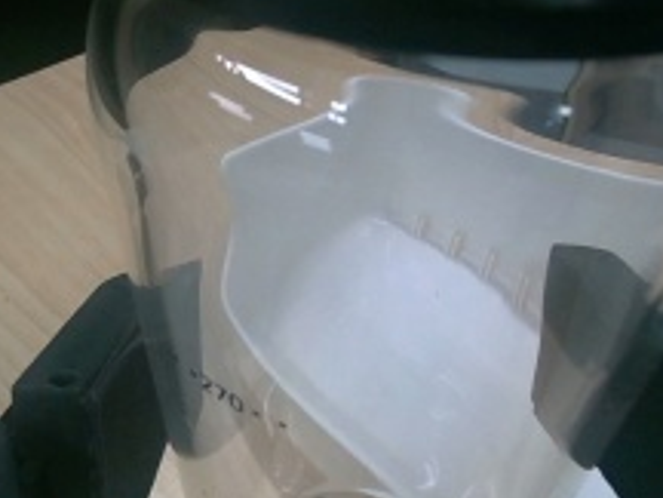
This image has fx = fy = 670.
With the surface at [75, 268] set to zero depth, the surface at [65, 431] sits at -27.3 centimetres.
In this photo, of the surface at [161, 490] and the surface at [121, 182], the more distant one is the surface at [121, 182].
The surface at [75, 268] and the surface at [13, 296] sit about 3.2 centimetres from each other.
